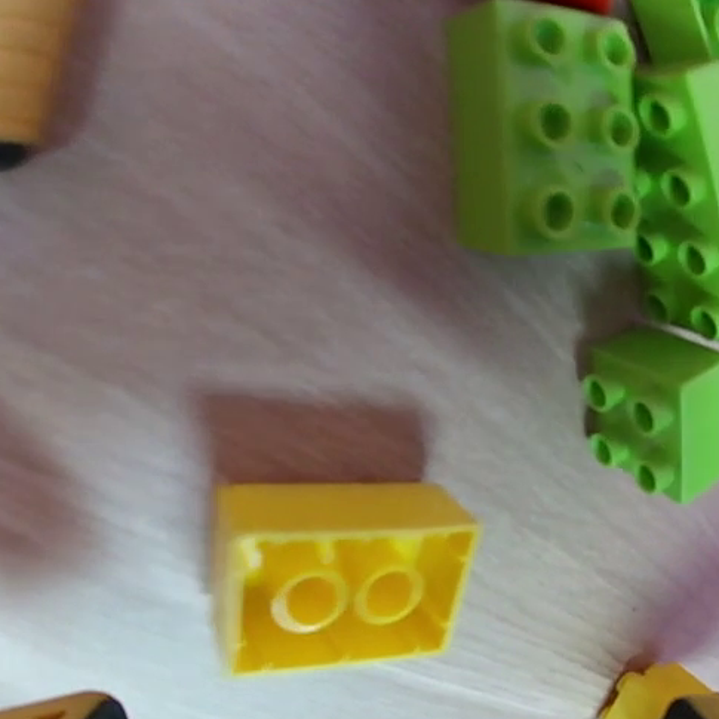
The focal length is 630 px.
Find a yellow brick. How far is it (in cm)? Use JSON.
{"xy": [329, 572], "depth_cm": 10.9}
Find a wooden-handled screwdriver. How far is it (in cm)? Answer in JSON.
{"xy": [8, 28], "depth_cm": 5.7}
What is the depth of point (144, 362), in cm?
10.4
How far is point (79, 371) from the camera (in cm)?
9.9
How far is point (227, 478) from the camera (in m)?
0.118
